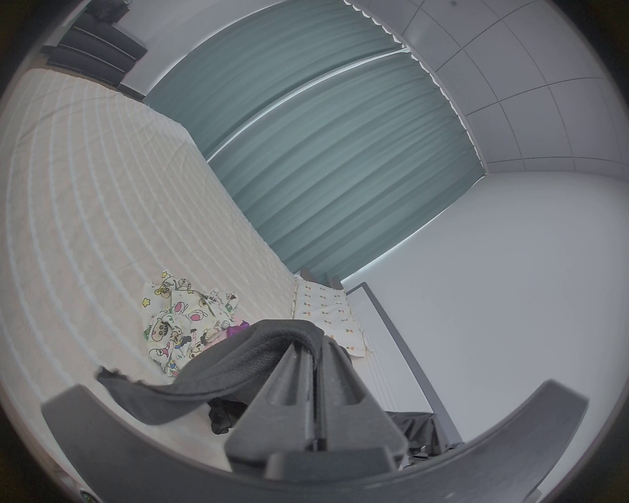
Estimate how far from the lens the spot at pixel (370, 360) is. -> 74.4 cm
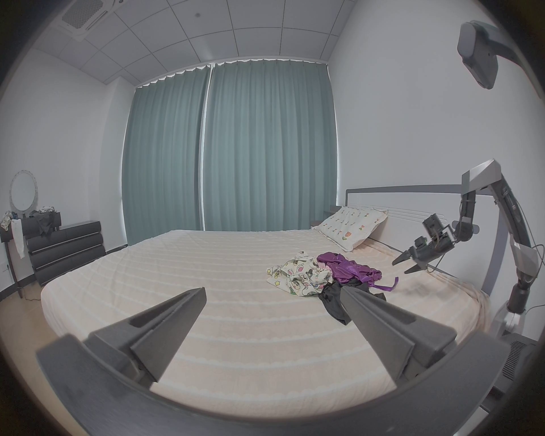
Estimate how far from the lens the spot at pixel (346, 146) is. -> 152.6 cm
